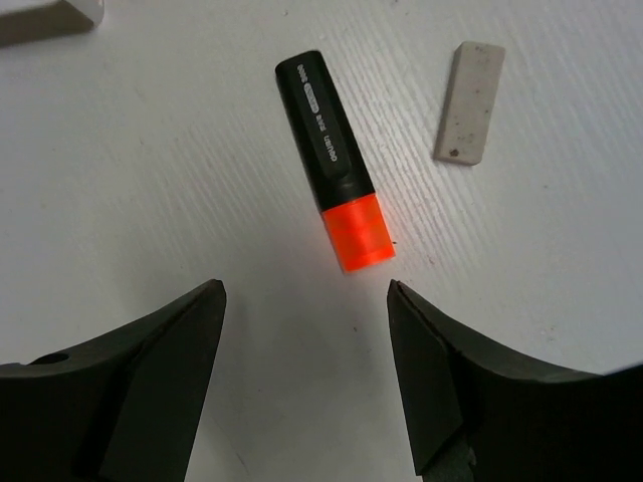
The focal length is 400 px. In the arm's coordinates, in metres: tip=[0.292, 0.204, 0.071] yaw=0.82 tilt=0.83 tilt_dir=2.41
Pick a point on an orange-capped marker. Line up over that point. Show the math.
Orange-capped marker: pixel (338, 175)
Spot straight below the gripper: (311, 273)
Offset right in the picture ≈ 0.012 m
Offset up in the picture ≈ 0.048 m
Picture right, in the arm's axes = (cos(yaw), sin(yaw)) = (cos(0.82), sin(0.82)) = (0.682, 0.731)
Picture up, in the arm's axes = (-sin(yaw), cos(yaw)) = (-0.731, 0.682)
Move = offset right × picture right + offset up × picture up = 0.012 × (0.682, 0.731) + 0.048 × (-0.731, 0.682) = (-0.027, 0.042) m
Goal = tip + move = (0.292, 0.204) + (-0.027, 0.042) = (0.265, 0.246) m
Length of the move = √((-0.027)² + 0.042²) = 0.050 m
Lined up before the move (within 0.02 m)? 0.050 ≥ 0.02, so no
